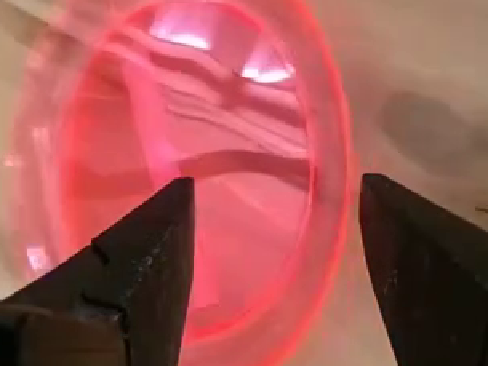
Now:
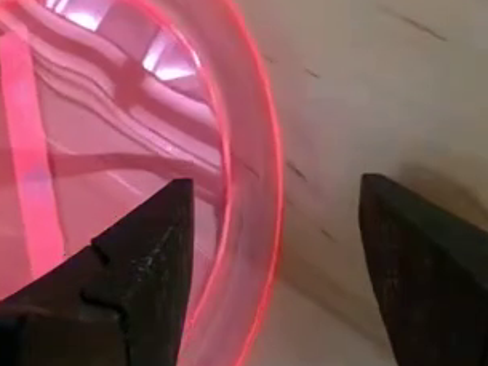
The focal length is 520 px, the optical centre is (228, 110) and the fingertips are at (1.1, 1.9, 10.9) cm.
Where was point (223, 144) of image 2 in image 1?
[307, 132]
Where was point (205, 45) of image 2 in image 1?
[284, 34]
